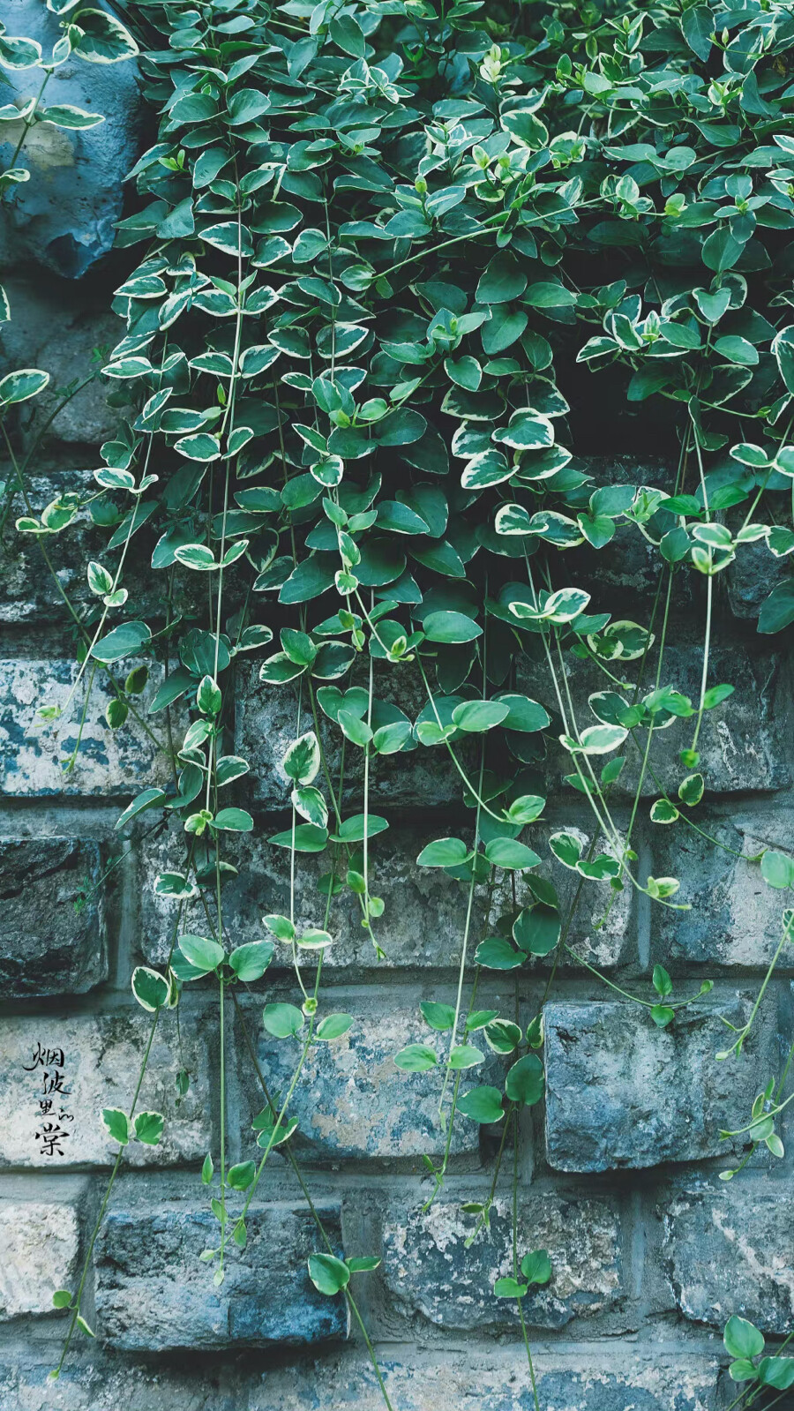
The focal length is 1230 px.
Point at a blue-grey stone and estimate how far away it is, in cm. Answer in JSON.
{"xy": [188, 1290], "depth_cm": 100.5}
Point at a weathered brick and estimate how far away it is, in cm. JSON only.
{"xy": [402, 892], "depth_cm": 105.8}
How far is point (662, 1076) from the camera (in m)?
1.031
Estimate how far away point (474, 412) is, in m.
0.985
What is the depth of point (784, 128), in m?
1.020
